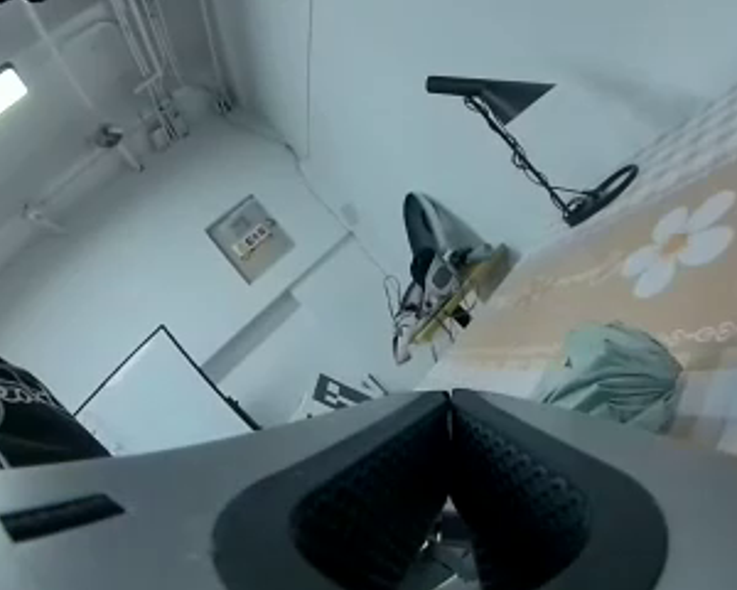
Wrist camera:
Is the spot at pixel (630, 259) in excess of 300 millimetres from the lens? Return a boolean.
True
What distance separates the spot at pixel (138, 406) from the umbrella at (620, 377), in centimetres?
248.0 centimetres
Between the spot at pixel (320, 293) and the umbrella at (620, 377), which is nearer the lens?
The umbrella at (620, 377)
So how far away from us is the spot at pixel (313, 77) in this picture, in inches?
67.0 inches
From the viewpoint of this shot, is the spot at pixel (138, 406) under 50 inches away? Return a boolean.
False
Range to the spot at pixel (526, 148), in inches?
41.5 inches
